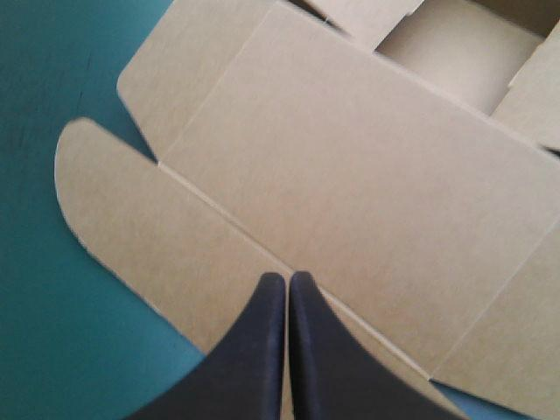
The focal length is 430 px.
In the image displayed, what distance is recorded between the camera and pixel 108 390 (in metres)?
0.332

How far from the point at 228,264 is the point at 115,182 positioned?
0.431 ft

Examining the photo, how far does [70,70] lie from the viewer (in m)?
0.457

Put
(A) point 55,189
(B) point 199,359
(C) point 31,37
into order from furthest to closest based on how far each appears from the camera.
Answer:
(C) point 31,37
(A) point 55,189
(B) point 199,359

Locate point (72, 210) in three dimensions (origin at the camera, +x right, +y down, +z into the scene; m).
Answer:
(-0.183, 0.018, 0.386)

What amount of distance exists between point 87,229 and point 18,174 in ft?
0.318

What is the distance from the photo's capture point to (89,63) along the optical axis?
0.459 m

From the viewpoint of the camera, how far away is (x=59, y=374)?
0.337 metres

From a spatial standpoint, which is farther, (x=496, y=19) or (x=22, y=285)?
(x=496, y=19)

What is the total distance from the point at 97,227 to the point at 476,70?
0.386 m

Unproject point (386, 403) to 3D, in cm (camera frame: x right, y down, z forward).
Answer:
(1.5, 3.1, 6.2)

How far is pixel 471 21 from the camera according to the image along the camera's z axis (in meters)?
0.452

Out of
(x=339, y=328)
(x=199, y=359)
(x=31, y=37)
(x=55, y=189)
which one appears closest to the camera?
(x=339, y=328)

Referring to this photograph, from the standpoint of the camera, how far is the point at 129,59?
45.8 centimetres

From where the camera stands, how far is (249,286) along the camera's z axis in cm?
34.3

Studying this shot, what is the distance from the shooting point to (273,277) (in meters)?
0.115

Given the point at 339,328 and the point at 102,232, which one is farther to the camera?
the point at 102,232

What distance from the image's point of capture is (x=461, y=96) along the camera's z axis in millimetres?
418

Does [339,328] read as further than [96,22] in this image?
No

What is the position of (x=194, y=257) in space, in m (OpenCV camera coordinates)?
(-0.070, 0.056, 0.357)

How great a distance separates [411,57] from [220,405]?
432mm

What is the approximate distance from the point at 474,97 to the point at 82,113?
0.384 meters

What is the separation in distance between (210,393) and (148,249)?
316 millimetres
